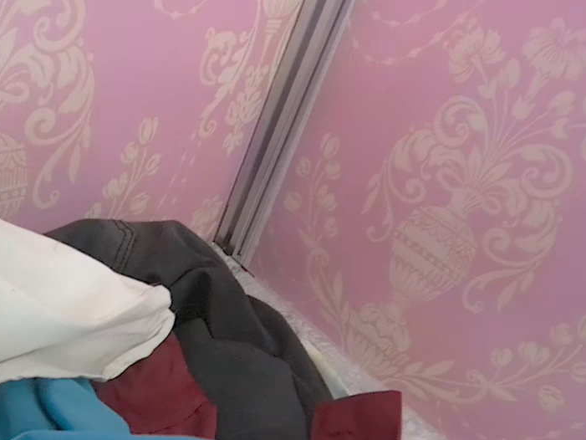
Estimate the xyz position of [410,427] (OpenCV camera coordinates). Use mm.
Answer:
(111, 186, 524)

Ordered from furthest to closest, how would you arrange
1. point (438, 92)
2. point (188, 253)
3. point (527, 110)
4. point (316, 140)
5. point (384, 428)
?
point (316, 140) > point (438, 92) > point (527, 110) > point (188, 253) > point (384, 428)

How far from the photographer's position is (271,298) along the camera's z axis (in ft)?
1.979

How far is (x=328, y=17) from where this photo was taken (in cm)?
56.1

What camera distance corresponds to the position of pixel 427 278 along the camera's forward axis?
581 millimetres

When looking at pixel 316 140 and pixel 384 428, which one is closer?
pixel 384 428

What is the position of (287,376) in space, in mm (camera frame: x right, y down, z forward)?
(-5, 113, 421)

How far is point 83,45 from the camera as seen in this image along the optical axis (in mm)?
384

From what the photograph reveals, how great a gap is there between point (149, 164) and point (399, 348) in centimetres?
32.2

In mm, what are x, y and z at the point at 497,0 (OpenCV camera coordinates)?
(168, -166, 504)

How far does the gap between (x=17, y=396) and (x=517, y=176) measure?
436 mm

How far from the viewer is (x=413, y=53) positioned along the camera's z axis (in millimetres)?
548

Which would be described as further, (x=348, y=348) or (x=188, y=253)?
(x=348, y=348)

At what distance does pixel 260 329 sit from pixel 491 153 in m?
0.255

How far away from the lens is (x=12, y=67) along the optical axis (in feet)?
1.145

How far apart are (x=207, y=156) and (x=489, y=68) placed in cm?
26.9

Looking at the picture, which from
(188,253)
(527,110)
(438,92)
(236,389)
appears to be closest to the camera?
(236,389)

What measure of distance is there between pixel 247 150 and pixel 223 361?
10.87 inches

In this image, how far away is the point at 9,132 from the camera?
37.0cm

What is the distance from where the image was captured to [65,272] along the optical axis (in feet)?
0.997

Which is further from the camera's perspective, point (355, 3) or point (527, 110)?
point (355, 3)

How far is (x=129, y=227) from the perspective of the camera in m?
0.481

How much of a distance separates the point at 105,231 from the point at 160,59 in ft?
0.452
